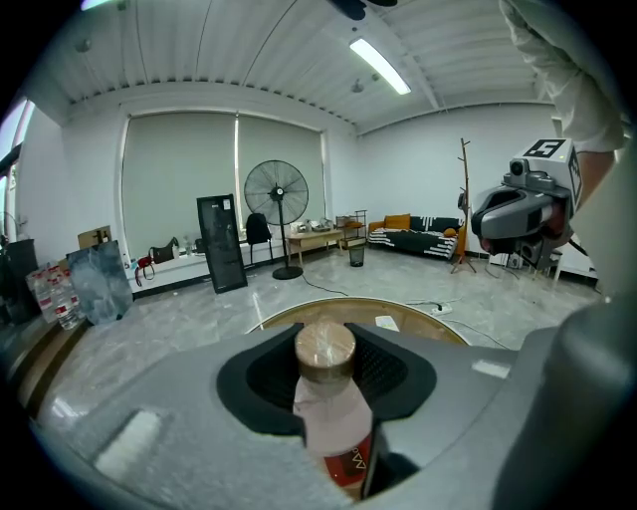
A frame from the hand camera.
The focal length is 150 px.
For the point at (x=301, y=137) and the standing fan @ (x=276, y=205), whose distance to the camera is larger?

the point at (x=301, y=137)

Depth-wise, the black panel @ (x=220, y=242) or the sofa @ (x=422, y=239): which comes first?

the black panel

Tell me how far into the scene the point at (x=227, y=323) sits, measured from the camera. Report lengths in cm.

approx. 102 centimetres

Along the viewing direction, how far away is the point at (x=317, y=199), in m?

approx. 3.00 metres

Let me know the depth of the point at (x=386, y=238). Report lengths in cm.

approx. 260 centimetres

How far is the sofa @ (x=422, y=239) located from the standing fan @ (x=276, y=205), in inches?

approx. 88 inches

